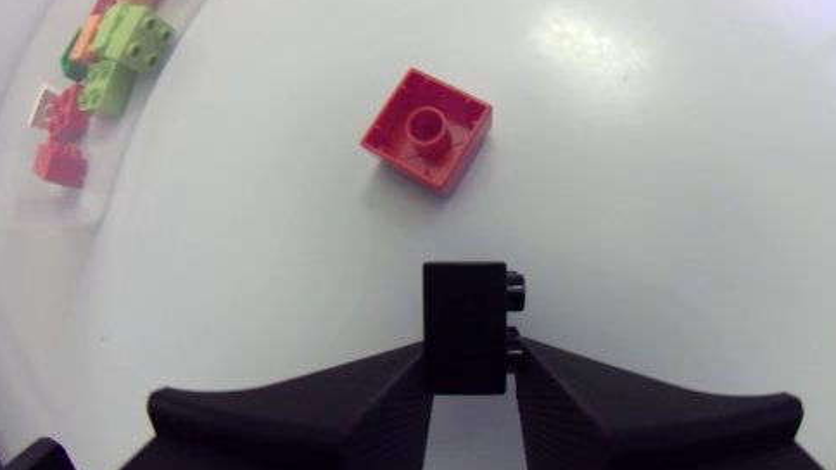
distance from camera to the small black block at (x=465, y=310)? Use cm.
~9.5 cm
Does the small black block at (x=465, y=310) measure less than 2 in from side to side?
yes
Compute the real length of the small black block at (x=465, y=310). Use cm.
~3.3 cm
